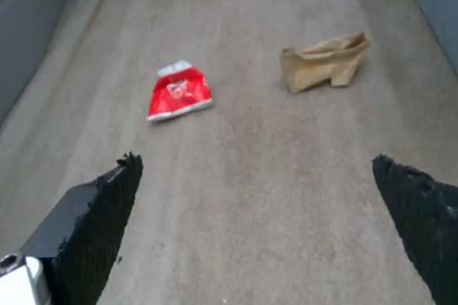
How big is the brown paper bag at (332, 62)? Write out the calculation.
Physical size ≈ 17.0 cm
Edges: (283, 74), (364, 56)
Apparent size = √((364 - 283)² + (74 - 56)²) = 83 px
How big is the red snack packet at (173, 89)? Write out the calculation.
Physical size ≈ 14.0 cm
Edges: (152, 96), (206, 80)
Apparent size = √((206 - 152)² + (96 - 80)²) = 56 px
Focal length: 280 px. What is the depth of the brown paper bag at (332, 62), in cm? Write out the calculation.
Depth = focal length × physical size / apparent size = 280 × 17.0 / 83 = 57.3 cm
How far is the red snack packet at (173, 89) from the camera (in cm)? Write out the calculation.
Depth = focal length × physical size / apparent size = 280 × 14.0 / 56 = 70.0 cm
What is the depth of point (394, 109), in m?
0.551
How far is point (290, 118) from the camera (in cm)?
60.6
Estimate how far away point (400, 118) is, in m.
0.538
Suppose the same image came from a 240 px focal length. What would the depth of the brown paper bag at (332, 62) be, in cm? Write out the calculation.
Depth = focal length × physical size / apparent size = 240 × 17.0 / 83 = 49.2 cm
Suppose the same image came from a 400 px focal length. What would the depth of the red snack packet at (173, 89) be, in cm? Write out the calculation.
Depth = focal length × physical size / apparent size = 400 × 14.0 / 56 = 100.0 cm
